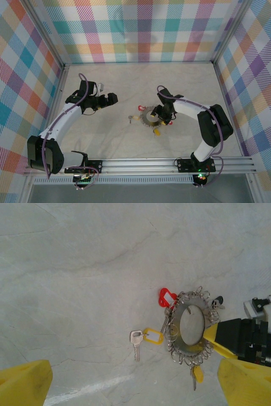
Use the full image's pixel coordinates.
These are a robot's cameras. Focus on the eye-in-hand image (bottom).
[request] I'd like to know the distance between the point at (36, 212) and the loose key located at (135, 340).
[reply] 22.2 cm
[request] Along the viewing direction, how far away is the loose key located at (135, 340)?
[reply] 27.3 cm
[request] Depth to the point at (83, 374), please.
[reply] 22.8 cm
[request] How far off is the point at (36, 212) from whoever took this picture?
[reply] 19.8 cm
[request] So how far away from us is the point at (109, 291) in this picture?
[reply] 25.1 cm
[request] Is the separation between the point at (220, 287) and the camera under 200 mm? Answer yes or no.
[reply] No
